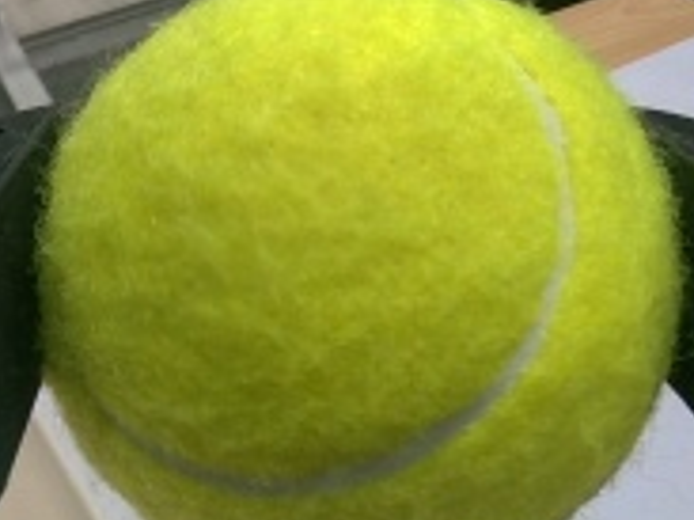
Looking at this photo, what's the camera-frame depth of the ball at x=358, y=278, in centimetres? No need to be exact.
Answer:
7 cm
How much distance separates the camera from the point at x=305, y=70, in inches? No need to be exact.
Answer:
3 in
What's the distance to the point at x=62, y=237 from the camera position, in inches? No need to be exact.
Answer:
3 in
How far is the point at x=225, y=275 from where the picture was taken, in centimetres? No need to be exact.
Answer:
7 cm
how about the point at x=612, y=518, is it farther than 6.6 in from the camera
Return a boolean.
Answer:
true
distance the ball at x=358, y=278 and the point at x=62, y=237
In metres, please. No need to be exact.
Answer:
0.03 m
